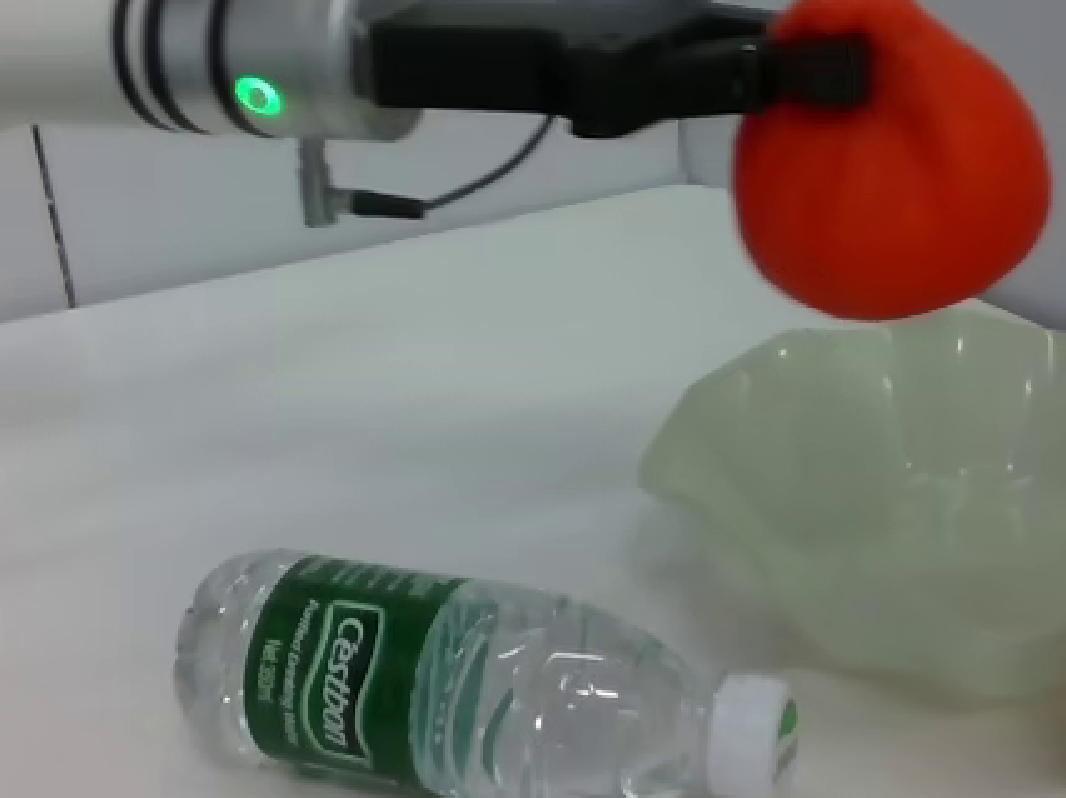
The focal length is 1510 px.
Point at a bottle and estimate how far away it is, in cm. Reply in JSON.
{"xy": [479, 719], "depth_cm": 40.5}
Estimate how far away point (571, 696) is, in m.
0.406
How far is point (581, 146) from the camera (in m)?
0.992
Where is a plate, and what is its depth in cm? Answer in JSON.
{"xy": [957, 519], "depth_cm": 56.2}
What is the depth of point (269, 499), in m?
0.627
